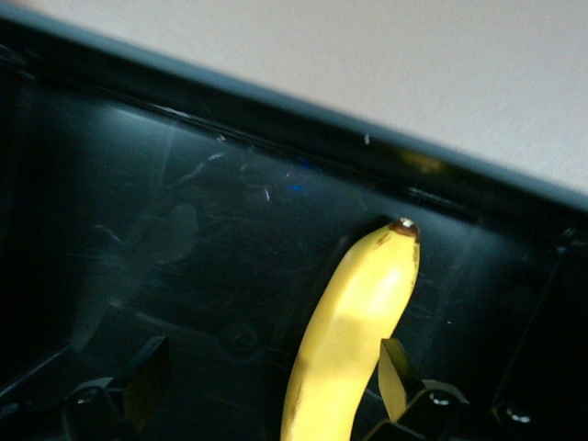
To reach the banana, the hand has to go right.
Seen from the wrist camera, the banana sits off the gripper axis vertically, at twenty-nine millimetres up.
